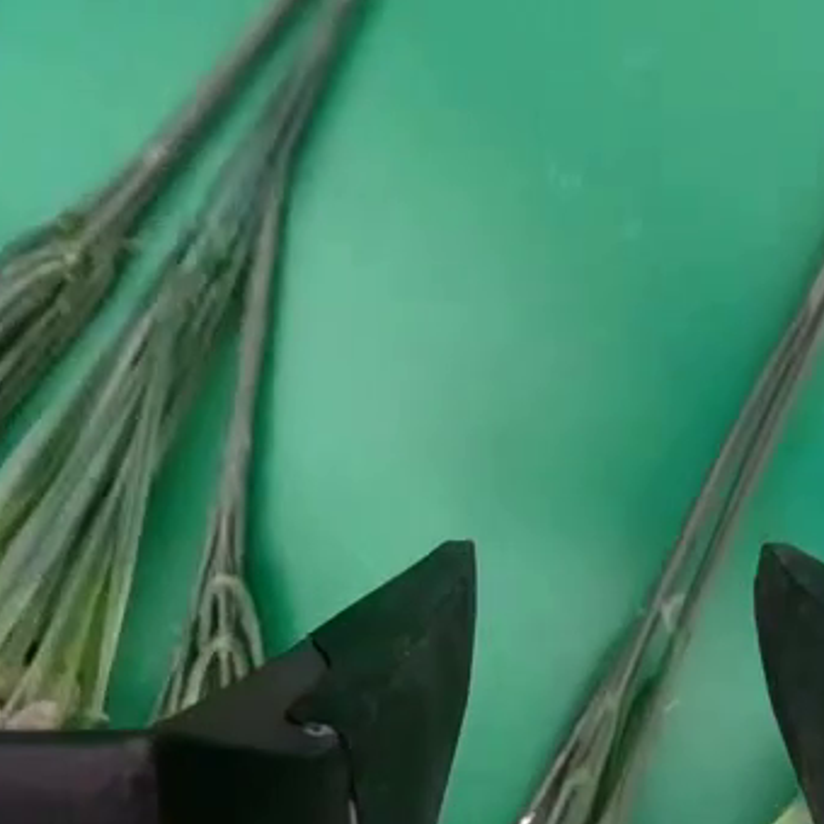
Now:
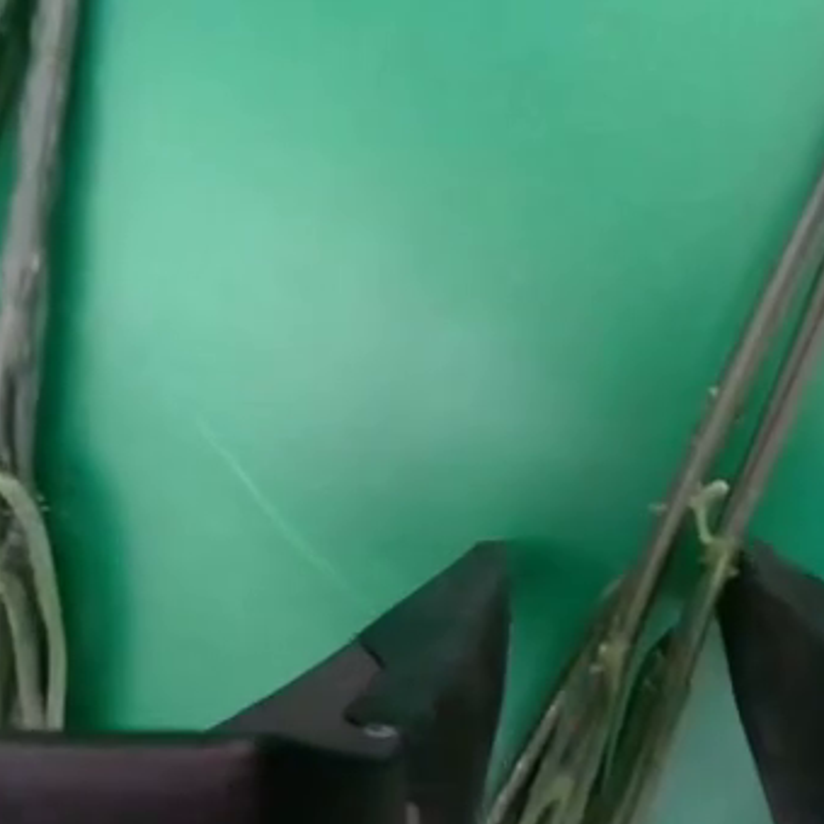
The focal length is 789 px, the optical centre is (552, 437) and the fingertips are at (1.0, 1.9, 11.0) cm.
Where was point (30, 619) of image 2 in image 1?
[246, 671]
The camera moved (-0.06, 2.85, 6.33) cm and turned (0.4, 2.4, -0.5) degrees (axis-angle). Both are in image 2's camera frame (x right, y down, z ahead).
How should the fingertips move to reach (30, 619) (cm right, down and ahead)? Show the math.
Match in image 1: (246, 671)
Lens distortion: small
Without the rotation = (246, 671) rotated by (-0.4, -2.4, 0.5) degrees = (205, 678)
Shift in x = 205 - 30 = 175 px
Pixels from centre = 205 - 552 = -347 px
Depth = (focal length * move right - pixels from centre * move ahead) / shift = (789 * (-0.06) - (-347) * 6.33) / 175 = (-47.34 - (-2196.51)) / 175 = 2149.17 / 175 = 12.3 cm
Right of the camera = (x - centre x) * depth / focal length = (30 - 552) * 12.3 / 789 = -8.1 cm
Down from the camera = (y - centre y) * depth / focal length = (619 - 437) * 12.3 / 789 = 2.8 cm
From the fingertips = (right, down, depth) - fingertips = (-8.1, 2.8, 12.3) - (1.0, 1.9, 11.0) = (-9.1, 0.9, 1.3) cm
Is that point where the fingertips would close? no
